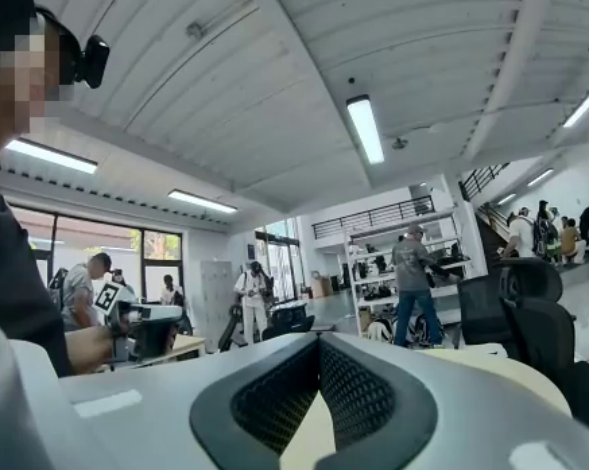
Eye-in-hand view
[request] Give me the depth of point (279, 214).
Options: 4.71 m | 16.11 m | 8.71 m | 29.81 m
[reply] 4.71 m
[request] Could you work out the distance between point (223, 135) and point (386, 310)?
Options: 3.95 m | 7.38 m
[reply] 3.95 m
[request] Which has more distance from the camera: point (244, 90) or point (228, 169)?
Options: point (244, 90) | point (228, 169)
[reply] point (228, 169)
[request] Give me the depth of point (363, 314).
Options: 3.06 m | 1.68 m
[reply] 3.06 m
